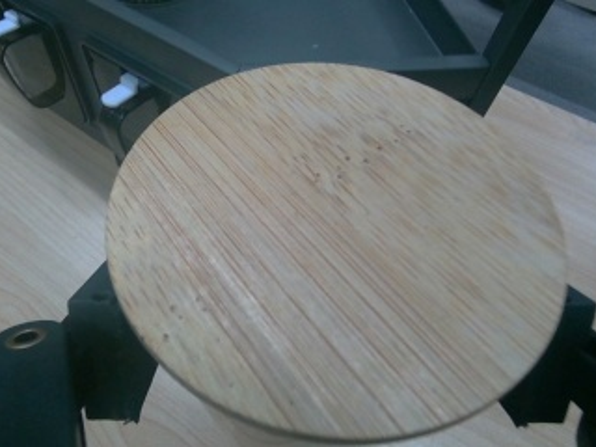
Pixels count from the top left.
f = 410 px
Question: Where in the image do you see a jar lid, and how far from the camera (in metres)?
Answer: column 338, row 246, 0.06 m

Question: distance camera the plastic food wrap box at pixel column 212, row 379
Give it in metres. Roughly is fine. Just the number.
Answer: not in frame

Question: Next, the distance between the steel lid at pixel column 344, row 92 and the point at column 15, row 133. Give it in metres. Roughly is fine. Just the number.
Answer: steel lid not visible

